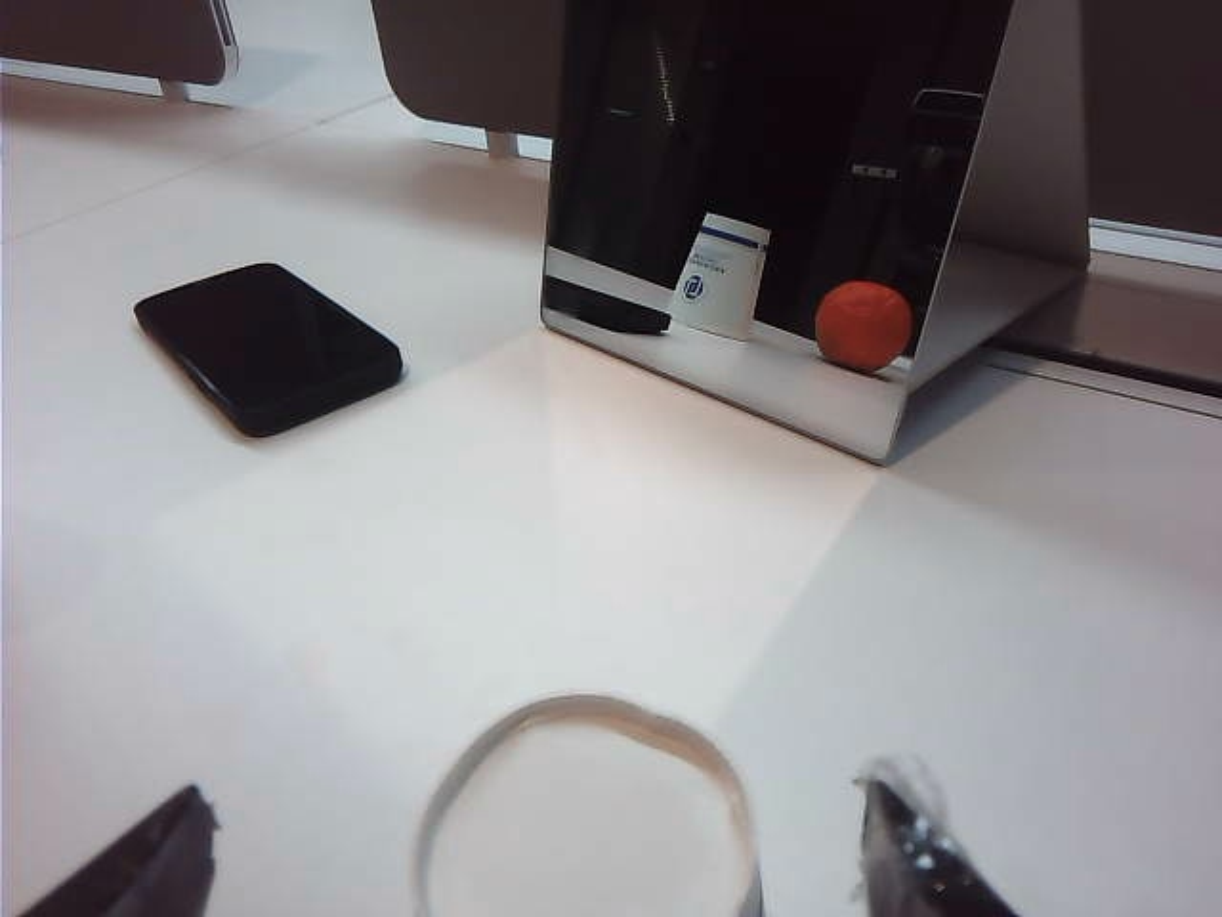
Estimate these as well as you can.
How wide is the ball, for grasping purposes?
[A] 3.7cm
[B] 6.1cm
A
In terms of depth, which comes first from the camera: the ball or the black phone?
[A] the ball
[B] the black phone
A
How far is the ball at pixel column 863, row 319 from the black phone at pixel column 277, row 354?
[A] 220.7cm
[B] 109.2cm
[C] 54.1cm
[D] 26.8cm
D
